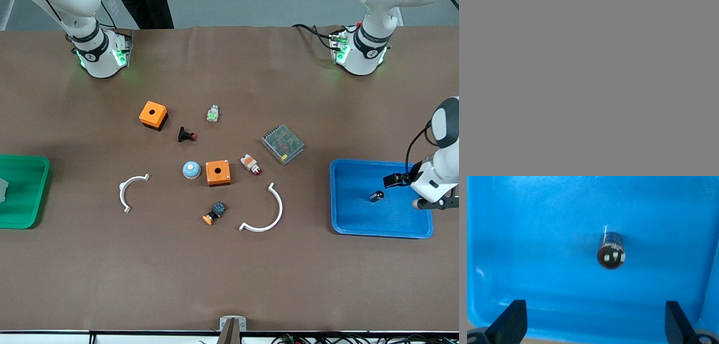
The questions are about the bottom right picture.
(1) Check whether the capacitor near (612, 250) sits less than 20 cm away from the jaw tips.
Solution: yes
